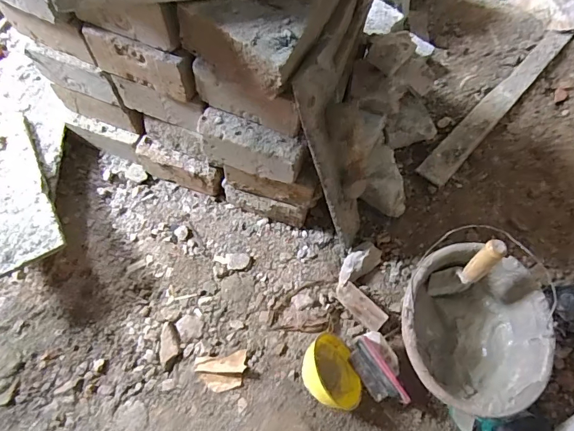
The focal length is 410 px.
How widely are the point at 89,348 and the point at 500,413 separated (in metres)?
0.806

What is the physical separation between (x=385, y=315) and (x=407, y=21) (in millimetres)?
910

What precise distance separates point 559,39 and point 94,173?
145.9cm

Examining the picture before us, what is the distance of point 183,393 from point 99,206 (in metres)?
0.493

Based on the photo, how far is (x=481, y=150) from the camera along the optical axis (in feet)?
3.628

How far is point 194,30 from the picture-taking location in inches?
25.61

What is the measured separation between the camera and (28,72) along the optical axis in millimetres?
1180

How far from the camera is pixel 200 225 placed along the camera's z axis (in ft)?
3.341

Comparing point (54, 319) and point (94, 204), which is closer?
point (54, 319)

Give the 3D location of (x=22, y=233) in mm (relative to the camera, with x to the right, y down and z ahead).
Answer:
(-531, 36, 833)

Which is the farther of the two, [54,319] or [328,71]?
[54,319]

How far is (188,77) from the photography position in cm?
73.4

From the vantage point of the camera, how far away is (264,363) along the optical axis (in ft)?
2.859

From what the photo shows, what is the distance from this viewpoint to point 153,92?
31.99 inches

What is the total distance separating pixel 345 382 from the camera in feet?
2.761

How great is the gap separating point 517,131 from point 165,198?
97.0cm

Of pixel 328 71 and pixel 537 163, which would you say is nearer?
pixel 328 71

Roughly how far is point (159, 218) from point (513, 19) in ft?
4.242

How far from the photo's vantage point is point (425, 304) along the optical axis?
0.862 m

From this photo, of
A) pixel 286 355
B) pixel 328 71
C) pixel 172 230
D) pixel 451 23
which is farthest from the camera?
pixel 451 23

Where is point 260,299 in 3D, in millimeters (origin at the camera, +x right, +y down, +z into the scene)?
(-59, 189, 928)

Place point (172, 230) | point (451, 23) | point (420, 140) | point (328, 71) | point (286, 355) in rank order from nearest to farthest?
point (328, 71), point (286, 355), point (172, 230), point (420, 140), point (451, 23)

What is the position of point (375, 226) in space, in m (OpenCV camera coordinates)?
(0.213, 0.027, 1.004)
